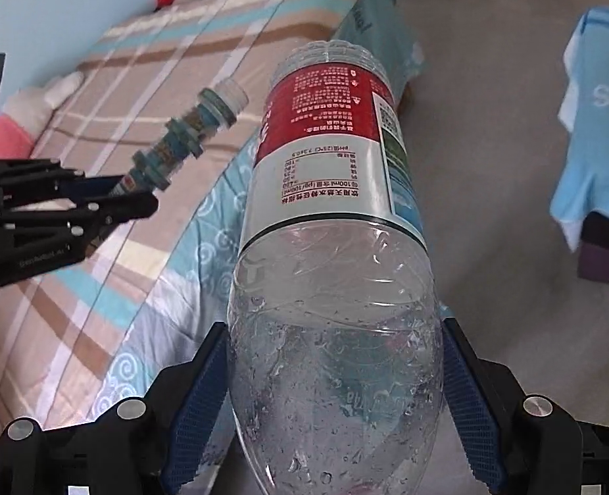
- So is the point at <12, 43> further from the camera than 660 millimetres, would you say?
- Yes.
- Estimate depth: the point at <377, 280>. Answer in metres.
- 0.097 metres.
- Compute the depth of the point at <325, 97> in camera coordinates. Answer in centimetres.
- 13.3 centimetres.
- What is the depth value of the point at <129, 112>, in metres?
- 1.038 metres.
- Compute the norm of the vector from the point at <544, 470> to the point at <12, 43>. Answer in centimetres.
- 209.1 centimetres.
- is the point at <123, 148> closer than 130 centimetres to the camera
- Yes.
